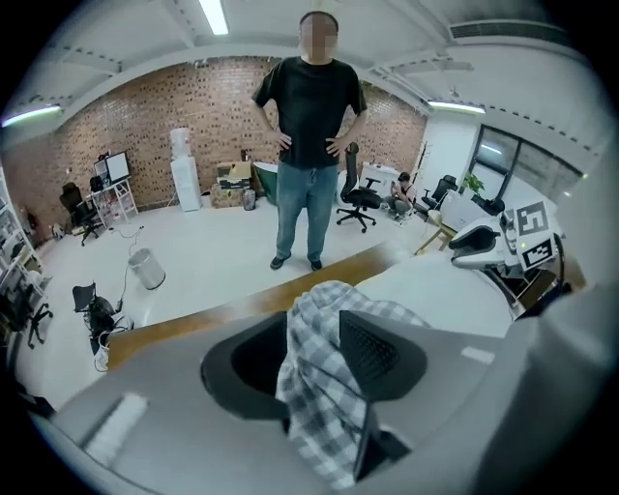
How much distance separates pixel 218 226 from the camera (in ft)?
5.737

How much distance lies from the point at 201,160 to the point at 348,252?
2711mm

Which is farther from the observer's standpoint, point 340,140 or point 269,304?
point 340,140

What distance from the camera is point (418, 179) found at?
3.372m

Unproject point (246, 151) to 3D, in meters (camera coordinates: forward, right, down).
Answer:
(2.129, -1.126, -1.517)

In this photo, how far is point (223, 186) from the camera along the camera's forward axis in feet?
6.541

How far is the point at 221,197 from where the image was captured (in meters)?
2.063

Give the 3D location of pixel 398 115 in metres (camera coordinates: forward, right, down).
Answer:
(2.590, 2.086, -3.051)

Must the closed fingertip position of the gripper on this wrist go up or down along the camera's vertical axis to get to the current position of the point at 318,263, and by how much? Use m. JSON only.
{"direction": "down", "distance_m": 0.163}

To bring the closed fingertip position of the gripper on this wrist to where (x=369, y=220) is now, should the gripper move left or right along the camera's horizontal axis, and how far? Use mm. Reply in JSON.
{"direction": "right", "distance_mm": 989}

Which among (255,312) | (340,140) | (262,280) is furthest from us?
(262,280)

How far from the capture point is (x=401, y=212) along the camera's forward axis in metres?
2.700

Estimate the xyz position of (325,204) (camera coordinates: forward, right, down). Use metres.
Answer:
(1.009, 0.088, -0.256)

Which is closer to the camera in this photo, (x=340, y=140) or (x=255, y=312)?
(x=255, y=312)

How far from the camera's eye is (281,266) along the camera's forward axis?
1.387 m

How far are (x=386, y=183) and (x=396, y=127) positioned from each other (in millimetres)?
1533

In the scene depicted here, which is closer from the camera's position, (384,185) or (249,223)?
(249,223)

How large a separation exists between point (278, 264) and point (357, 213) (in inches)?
59.63

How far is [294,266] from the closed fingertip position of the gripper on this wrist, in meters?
1.323

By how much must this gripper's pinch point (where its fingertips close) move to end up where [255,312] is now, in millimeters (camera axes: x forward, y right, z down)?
(204, -143, 117)

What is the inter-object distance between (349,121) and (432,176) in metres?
2.613

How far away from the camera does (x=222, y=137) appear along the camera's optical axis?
1855mm

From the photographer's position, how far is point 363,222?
2.108 m

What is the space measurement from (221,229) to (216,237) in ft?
0.551

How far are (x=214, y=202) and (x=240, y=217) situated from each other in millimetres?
588

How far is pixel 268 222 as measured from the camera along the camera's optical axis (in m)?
1.967

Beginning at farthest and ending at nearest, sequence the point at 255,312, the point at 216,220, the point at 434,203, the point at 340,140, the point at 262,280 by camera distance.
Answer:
the point at 434,203, the point at 216,220, the point at 262,280, the point at 340,140, the point at 255,312
